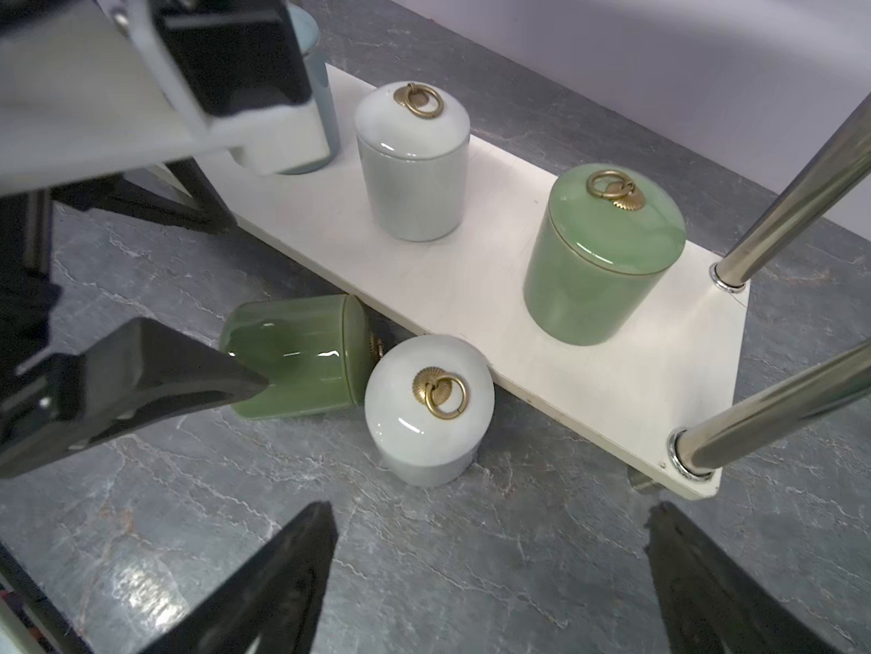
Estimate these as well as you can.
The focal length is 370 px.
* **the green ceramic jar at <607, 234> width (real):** 7cm.
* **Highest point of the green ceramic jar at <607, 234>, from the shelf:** 10cm.
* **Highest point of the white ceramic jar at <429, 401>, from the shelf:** 3cm.
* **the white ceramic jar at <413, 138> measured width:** 7cm.
